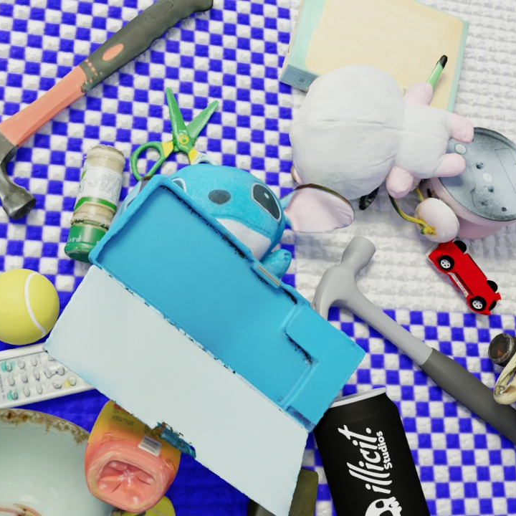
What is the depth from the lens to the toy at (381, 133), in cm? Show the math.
Opposite edges: (289, 133), (473, 133)
Actual size across the line of sight ≈ 18.4 cm
Size in the image = 473 - 289 = 184 px
Focal length ≈ 660 px
Distance from the camera = focal length * actual size / size in the image = 660 * 18.4 / 184 = 66.0 cm
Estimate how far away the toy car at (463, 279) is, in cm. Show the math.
Opposite edges: (438, 243), (493, 308)
Actual size across the line of sight ≈ 9.0 cm
Size in the image = sqrt((493 - 438)^2 + (308 - 243)^2) = 85 px
Distance from the camera = focal length * actual size / size in the image = 660 * 9.0 / 85 = 69.9 cm
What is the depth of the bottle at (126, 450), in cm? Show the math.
Opposite edges: (88, 437), (167, 490)
Actual size across the line of sight ≈ 7.7 cm
Size in the image = sqrt((167 - 88)^2 + (490 - 437)^2) = 95 px
Distance from the camera = focal length * actual size / size in the image = 660 * 7.7 / 95 = 53.5 cm
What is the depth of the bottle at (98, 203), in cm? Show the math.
Opposite edges: (109, 146), (83, 262)
Actual size across the line of sight ≈ 11.2 cm
Size in the image = sqrt((109 - 83)^2 + (262 - 146)^2) = 119 px
Distance from the camera = focal length * actual size / size in the image = 660 * 11.2 / 119 = 62.1 cm
